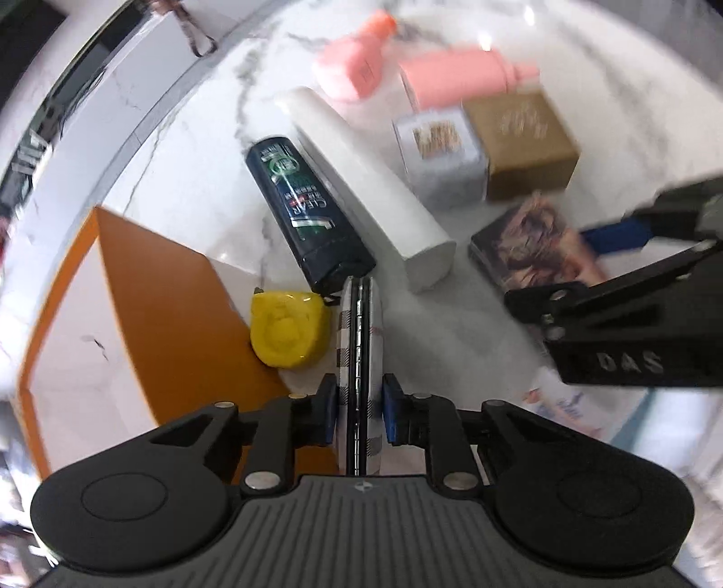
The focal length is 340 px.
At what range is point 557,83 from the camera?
8.25 inches

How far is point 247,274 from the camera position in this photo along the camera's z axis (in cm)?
25.3

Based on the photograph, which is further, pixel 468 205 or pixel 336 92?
pixel 336 92

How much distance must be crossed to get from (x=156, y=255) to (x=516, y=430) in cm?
22.0

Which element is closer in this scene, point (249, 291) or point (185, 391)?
point (185, 391)

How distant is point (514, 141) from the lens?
0.558 feet

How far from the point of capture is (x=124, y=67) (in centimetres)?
89.3

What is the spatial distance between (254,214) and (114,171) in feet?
4.625

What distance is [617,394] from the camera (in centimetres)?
16.0

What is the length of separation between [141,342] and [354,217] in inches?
6.35

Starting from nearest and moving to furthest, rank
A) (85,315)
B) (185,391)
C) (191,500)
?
(191,500)
(185,391)
(85,315)

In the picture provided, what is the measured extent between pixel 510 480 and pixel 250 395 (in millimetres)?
161

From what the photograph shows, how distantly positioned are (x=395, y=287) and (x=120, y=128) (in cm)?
160.8

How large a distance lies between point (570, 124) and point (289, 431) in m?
0.279

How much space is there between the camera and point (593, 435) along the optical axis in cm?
16.0

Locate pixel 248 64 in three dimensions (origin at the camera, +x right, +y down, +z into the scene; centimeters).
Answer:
(-14.4, -30.1, 33.3)

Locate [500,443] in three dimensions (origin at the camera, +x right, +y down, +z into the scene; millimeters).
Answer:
(35, 36, 76)

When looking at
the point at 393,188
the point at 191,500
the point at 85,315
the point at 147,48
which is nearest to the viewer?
the point at 191,500

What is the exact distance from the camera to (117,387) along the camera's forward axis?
28.1 centimetres

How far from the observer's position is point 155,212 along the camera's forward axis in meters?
0.318

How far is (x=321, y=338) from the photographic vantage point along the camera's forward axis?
213 mm

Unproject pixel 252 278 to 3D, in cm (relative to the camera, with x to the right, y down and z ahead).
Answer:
(-8.4, -1.8, 25.1)

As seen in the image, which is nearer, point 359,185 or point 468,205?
point 359,185
